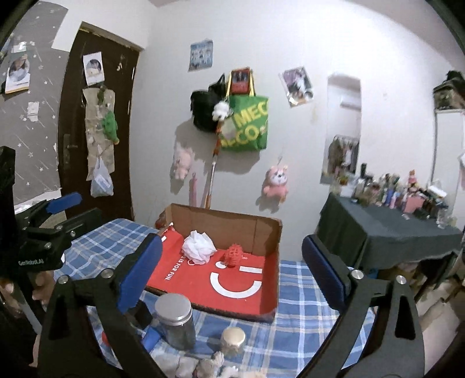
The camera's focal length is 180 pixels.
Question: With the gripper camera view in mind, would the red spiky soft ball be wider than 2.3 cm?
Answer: Yes.

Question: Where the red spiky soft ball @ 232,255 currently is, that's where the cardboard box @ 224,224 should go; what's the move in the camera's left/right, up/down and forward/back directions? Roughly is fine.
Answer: Right by 3 cm; down by 7 cm; back by 7 cm.

